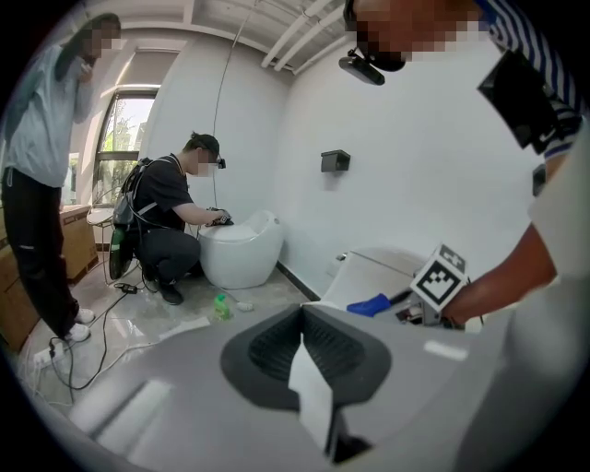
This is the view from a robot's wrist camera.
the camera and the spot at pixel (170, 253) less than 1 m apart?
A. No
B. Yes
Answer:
B. Yes
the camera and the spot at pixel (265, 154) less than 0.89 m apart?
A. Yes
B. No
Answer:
B. No
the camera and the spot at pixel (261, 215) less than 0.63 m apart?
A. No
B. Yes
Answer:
A. No
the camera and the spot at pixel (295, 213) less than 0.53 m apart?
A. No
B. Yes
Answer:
A. No
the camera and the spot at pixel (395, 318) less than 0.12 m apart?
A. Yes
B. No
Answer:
B. No
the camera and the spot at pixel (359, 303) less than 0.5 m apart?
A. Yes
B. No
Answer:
A. Yes
